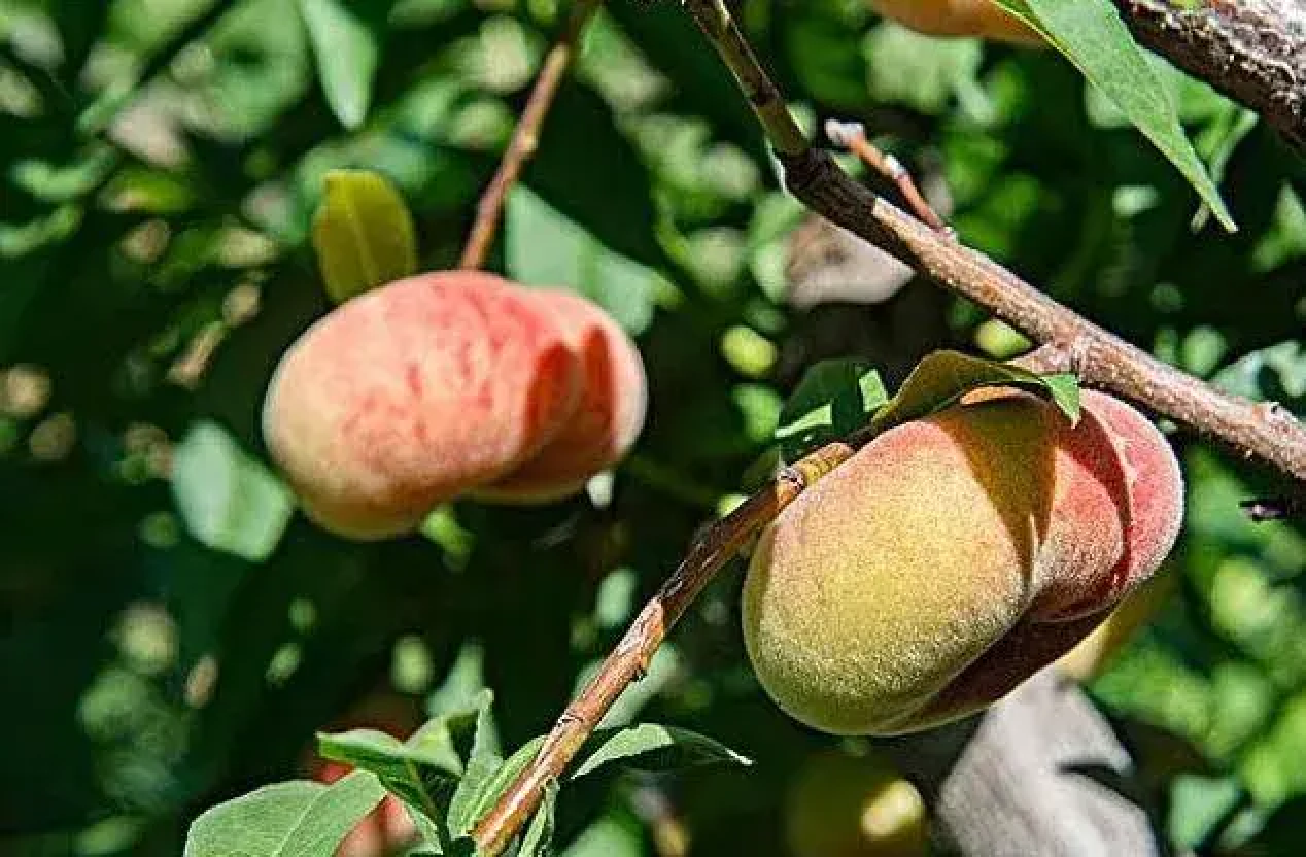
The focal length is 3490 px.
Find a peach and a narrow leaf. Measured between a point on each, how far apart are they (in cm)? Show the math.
Peach: pixel (956, 561), depth ~ 50.1 cm
Narrow leaf: pixel (963, 380), depth ~ 52.6 cm
Offset across the image ~ 2.7 cm
Depth offset = 52.6 - 50.1 = 2.5 cm
Total distance = sqrt(offset across the image**2 + depth offset**2) = sqrt(2.7**2 + 2.5**2) = 3.7 cm
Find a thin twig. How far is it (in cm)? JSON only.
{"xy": [647, 641], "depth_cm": 49.4}
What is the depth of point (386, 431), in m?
0.649
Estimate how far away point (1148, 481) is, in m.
0.521
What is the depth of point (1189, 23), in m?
0.531
